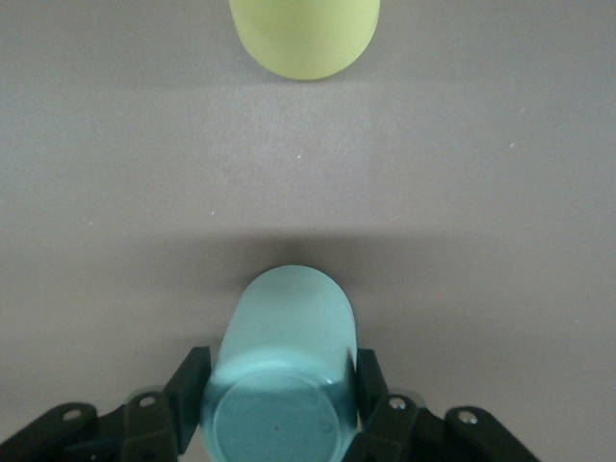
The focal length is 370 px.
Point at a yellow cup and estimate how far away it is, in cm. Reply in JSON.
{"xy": [300, 38], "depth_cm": 15.7}
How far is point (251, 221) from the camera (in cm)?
20.4
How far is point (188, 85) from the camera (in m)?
0.196
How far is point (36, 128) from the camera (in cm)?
20.1
